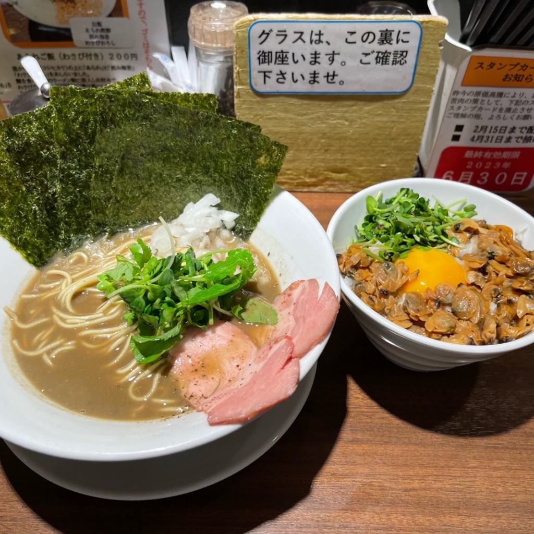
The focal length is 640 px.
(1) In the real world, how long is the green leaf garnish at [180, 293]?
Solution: 3.6 inches, roughly.
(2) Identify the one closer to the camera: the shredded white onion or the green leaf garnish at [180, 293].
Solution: The green leaf garnish is closer to the camera.
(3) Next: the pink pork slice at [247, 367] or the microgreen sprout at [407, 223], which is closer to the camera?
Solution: The pink pork slice sits closer.
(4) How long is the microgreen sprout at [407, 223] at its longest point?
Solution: Around 3.0 inches, longest side.
